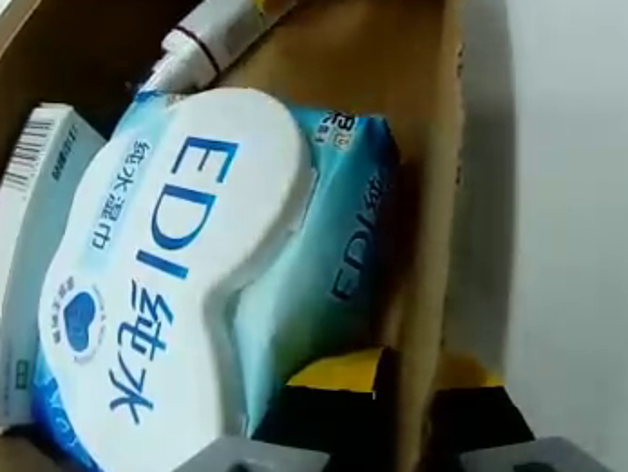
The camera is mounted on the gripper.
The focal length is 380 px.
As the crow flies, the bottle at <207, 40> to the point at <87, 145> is 3 inches.
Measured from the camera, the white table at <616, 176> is 5 inches away.
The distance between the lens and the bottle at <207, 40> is 6 inches.
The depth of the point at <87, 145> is 5 inches.
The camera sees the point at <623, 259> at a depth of 4 inches.
